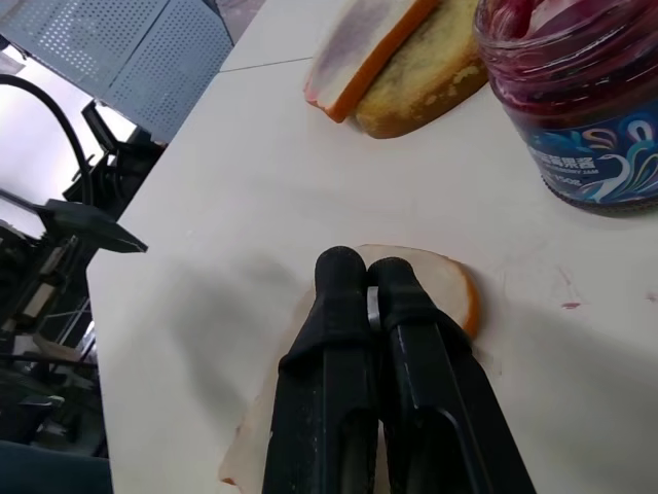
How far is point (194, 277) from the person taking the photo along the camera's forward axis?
1.183 feet

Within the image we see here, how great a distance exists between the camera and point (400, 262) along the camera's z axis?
9.6 centimetres

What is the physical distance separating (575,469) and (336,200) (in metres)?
0.191

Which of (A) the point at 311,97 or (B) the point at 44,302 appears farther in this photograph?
(A) the point at 311,97

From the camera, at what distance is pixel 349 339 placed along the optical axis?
6.5 centimetres

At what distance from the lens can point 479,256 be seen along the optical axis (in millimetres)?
176

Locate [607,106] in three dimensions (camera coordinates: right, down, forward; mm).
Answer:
(76, -38, 107)

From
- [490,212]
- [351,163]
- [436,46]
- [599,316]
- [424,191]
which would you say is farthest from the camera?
[351,163]

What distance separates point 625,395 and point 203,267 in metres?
0.311

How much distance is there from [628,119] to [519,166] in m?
0.076

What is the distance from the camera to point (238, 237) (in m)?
0.341

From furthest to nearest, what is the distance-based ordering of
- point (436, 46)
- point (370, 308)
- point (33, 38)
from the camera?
point (33, 38) → point (436, 46) → point (370, 308)

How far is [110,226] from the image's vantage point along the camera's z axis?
0.671ft

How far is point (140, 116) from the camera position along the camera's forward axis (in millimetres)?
1492

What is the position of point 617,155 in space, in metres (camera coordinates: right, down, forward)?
(0.088, -0.027, 0.120)

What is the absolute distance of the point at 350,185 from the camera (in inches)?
10.56

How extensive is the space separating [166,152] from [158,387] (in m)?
0.458

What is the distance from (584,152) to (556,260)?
4.6 cm

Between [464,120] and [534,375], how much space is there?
143 millimetres

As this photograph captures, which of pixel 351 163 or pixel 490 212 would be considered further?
pixel 351 163

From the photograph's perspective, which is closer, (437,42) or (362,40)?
(437,42)

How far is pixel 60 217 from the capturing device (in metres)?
0.207

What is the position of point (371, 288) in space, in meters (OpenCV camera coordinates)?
(0.010, 0.009, 0.088)
